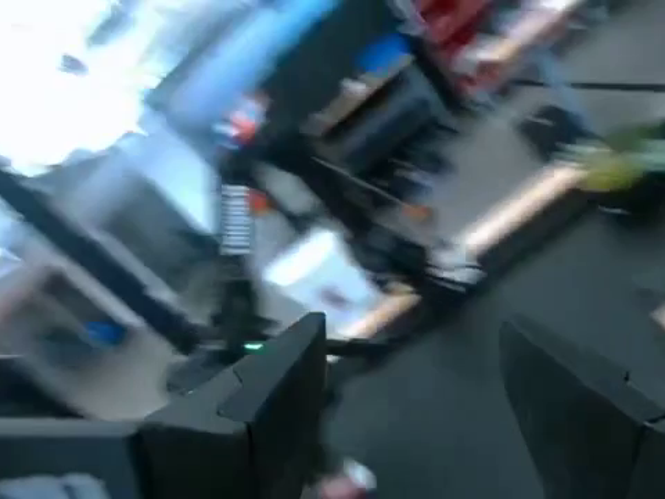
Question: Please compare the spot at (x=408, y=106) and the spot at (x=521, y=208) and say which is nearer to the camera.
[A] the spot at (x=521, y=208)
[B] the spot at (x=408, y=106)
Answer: A

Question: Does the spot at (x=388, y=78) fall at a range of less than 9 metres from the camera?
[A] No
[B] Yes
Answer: B

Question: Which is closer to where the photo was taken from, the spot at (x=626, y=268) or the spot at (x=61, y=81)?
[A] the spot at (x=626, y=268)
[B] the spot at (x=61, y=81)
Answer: A

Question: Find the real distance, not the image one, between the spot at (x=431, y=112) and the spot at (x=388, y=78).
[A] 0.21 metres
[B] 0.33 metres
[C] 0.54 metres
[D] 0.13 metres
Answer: C

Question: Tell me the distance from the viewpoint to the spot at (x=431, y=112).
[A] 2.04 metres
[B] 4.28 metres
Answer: B

